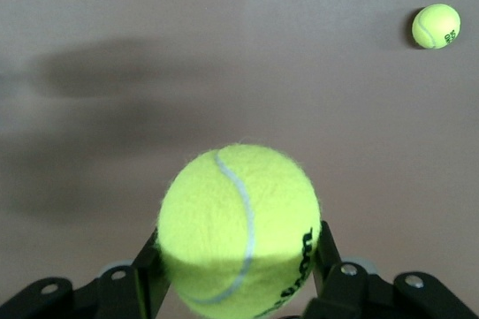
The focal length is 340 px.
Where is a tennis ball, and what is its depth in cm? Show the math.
Pixel: (239, 222)
Endpoints: (157, 232), (319, 232)
Size in pixels = 319 - 157 = 162 px
Physical size ~ 6.3 cm
Distance = focal length * physical size / size in pixels = 340 * 6.3 / 162 = 13.2 cm
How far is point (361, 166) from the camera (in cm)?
62.1
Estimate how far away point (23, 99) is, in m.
0.58
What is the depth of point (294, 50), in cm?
56.8
